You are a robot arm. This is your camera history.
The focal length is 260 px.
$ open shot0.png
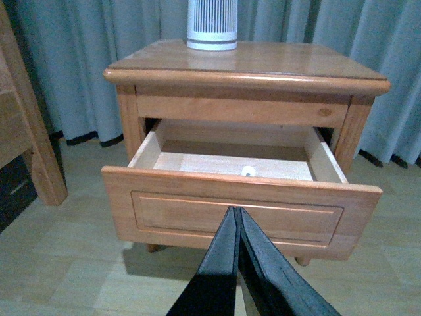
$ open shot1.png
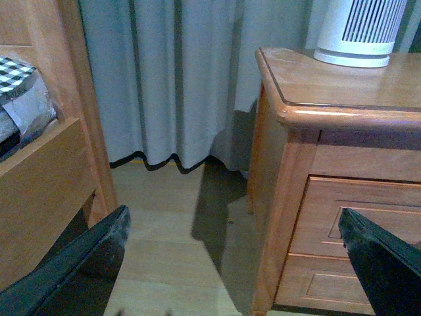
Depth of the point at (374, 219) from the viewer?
14 in
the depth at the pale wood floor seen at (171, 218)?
32 in
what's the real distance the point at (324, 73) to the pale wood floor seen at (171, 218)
23 in
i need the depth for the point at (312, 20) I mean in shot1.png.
26 in
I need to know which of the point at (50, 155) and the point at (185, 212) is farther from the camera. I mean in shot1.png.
the point at (185, 212)
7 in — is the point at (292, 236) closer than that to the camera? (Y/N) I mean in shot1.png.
N
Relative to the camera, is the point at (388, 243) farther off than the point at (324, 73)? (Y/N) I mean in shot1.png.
N
